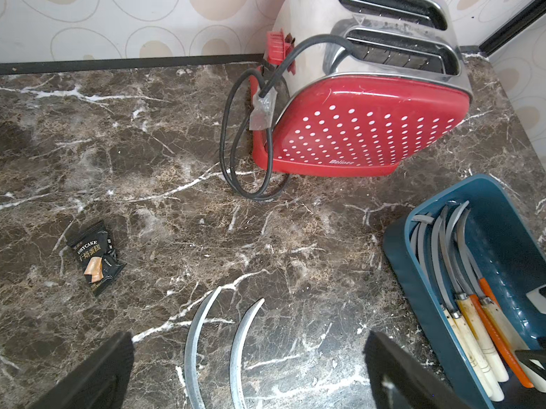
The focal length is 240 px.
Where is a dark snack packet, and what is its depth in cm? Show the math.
Pixel: (92, 245)
Endpoints: (84, 231), (111, 283)
Span in the image = sqrt((111 - 84)^2 + (283 - 231)^2) = 59 px
Real span: about 7.5 cm
Depth = focal length * real span / span in the image = 240 * 7.5 / 59 = 30.5 cm
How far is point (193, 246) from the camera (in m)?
0.357
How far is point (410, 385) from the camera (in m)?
0.072
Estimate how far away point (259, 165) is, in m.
0.394
